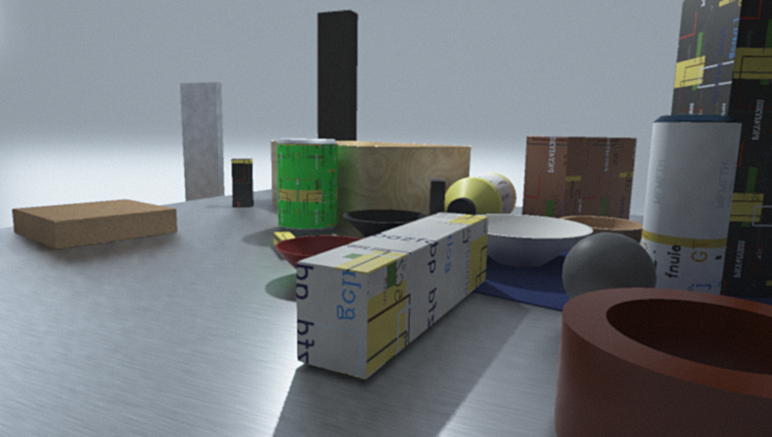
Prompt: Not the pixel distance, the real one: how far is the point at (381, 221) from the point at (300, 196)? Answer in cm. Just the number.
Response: 10

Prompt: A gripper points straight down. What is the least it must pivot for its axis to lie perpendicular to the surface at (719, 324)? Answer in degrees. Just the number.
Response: 90

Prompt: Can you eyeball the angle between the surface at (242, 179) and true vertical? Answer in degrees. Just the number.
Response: 0

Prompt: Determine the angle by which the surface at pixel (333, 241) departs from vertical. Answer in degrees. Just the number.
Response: 35

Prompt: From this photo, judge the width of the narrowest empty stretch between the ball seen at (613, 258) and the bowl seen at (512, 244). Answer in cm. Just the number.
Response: 6

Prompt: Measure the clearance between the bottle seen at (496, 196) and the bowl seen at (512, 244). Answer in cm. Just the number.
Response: 2

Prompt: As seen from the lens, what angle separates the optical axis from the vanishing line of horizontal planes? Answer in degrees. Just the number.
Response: 9

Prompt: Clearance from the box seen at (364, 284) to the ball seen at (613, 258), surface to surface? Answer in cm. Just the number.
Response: 7

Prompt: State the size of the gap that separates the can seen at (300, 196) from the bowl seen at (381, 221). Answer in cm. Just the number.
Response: 3

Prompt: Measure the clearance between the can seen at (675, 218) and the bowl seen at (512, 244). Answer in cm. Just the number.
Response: 5

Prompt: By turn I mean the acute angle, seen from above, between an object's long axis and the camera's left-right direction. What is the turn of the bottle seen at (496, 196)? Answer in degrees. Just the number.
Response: 66

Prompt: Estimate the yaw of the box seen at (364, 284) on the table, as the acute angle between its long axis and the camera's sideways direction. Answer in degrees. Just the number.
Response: 63

